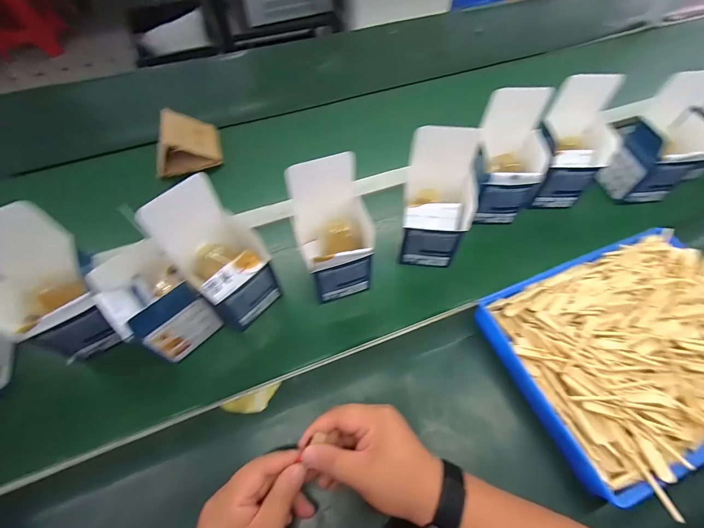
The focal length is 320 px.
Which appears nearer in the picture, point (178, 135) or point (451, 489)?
point (451, 489)

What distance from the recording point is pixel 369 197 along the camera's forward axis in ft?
1.75

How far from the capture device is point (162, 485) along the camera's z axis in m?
0.36

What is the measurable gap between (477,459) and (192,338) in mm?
367

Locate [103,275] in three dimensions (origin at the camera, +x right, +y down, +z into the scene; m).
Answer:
(-0.277, 0.012, 0.352)

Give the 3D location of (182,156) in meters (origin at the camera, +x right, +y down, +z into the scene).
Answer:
(-0.314, -0.200, 0.586)

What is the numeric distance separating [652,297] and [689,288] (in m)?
0.04

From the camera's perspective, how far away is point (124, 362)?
24.44 inches

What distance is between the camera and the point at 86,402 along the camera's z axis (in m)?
0.57

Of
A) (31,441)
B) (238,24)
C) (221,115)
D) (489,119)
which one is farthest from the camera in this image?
(238,24)

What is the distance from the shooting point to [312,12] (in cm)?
189.1

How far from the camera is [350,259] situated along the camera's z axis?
390mm

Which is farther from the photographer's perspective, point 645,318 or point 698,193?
point 698,193

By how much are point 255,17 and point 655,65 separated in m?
1.90

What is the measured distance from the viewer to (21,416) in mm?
465

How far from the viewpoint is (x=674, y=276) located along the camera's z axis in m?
0.42

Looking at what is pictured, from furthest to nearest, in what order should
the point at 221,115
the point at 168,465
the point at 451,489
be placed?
the point at 221,115
the point at 168,465
the point at 451,489

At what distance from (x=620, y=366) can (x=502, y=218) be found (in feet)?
0.84

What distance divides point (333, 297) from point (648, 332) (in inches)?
15.20

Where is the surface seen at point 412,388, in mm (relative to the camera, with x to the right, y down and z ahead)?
(74, 151, 384)

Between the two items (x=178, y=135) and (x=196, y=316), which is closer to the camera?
(x=196, y=316)

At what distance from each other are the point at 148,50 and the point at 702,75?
2.51m

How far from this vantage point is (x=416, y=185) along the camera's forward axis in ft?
1.42
